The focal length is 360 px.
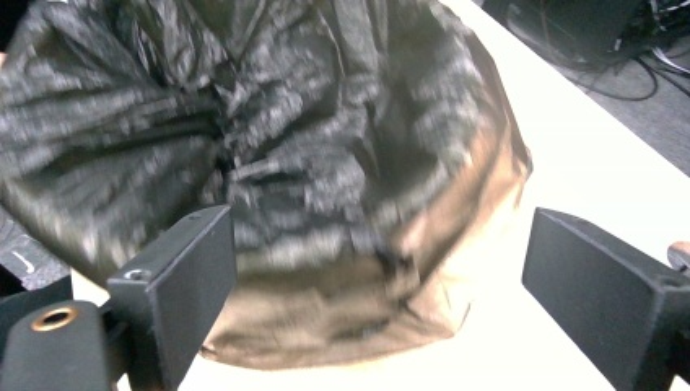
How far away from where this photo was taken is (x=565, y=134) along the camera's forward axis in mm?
413

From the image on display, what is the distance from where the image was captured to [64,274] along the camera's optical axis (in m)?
1.010

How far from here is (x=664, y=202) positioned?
0.365 metres

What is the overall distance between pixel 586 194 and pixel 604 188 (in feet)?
0.079

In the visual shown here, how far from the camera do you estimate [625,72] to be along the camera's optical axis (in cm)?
152.8

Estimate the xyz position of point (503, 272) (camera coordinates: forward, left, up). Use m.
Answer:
(0.321, -0.145, -0.070)

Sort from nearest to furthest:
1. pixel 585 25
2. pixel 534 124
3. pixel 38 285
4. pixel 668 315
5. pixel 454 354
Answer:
pixel 668 315 < pixel 454 354 < pixel 534 124 < pixel 38 285 < pixel 585 25

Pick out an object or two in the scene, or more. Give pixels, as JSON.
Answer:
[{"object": "bag", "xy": [244, 139]}]

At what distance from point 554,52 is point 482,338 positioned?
164.0 cm

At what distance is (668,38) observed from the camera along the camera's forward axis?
1.557 meters

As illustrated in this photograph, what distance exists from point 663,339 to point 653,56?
213.5cm

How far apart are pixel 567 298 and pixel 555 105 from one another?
0.438 meters

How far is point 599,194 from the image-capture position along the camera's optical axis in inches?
14.52

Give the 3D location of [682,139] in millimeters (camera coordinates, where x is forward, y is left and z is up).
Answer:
(1330, -1278, 212)

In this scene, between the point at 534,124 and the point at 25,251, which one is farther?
the point at 25,251

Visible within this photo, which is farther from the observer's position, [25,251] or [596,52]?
[596,52]

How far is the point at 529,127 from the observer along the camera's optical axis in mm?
416

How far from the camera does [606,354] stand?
2.77 inches
